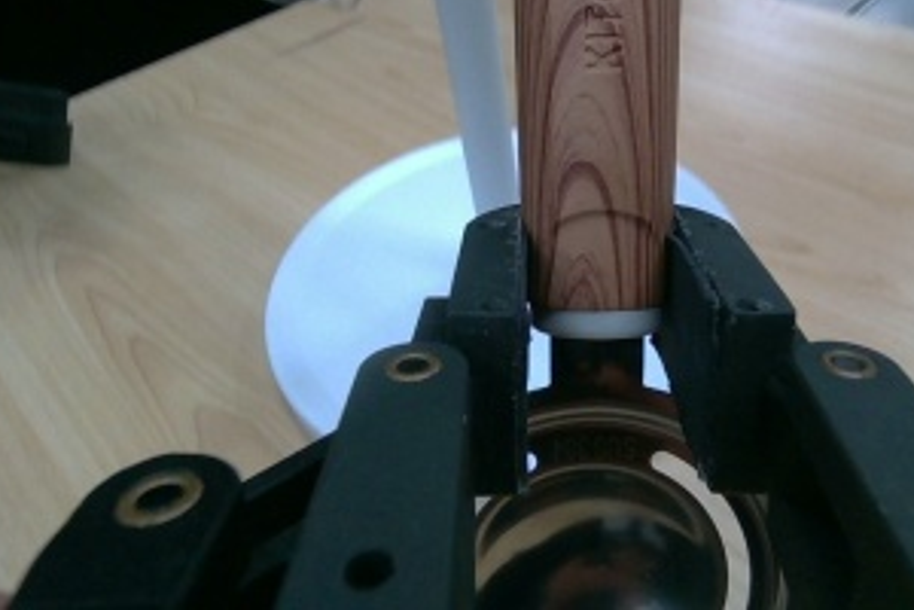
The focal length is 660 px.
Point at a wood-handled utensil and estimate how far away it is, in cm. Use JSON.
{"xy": [598, 77], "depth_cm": 9.2}
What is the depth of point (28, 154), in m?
0.325
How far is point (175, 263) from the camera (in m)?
0.325
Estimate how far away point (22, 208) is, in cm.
37.1
